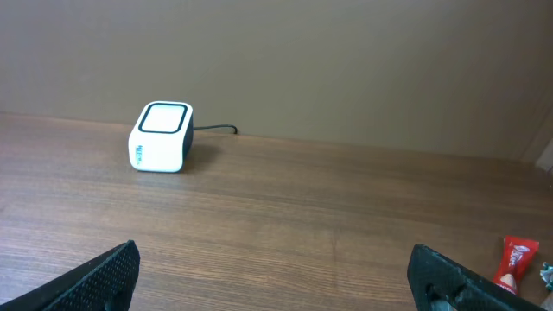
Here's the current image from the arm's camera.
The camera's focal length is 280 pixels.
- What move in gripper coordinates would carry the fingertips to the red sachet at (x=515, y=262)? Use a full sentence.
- In the end effector's frame, the offset from the fingertips to the red sachet at (x=515, y=262) is 30cm right, 19cm down and 19cm forward.
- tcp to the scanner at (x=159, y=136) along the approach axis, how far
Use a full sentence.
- Looking down the gripper's axis, the fingertips are behind the scanner at (x=159, y=136) by 36cm.
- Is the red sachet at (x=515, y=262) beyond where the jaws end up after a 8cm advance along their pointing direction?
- yes
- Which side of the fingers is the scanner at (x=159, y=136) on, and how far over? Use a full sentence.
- Seen from the wrist camera, the scanner at (x=159, y=136) is offset from the fingertips by 19cm left.
